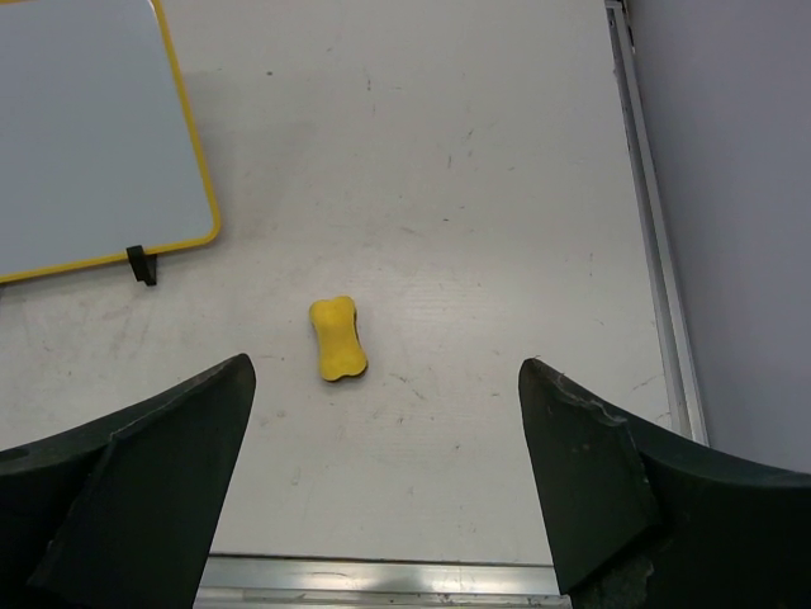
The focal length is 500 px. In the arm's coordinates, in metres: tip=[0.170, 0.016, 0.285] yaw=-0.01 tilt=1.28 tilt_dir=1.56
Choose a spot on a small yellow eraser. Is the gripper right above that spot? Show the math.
Small yellow eraser: pixel (342, 358)
Where the gripper would land: (400, 460)
Error right in the picture ≈ -0.048 m
Error up in the picture ≈ 0.080 m
Picture right, in the arm's axes = (cos(yaw), sin(yaw)) = (cos(-0.01), sin(-0.01)) = (1.000, -0.010)
Picture up, in the arm's axes = (-sin(yaw), cos(yaw)) = (0.010, 1.000)
Move = error right × picture right + error up × picture up = -0.048 × (1.000, -0.010) + 0.080 × (0.010, 1.000) = (-0.047, 0.080) m
New position = tip + move = (0.170, 0.016) + (-0.047, 0.080) = (0.123, 0.096) m
Distance to move = √((-0.047)² + 0.080²) = 0.093 m
Lined up (within 0.02 m)? 0.093 ≥ 0.02, so no
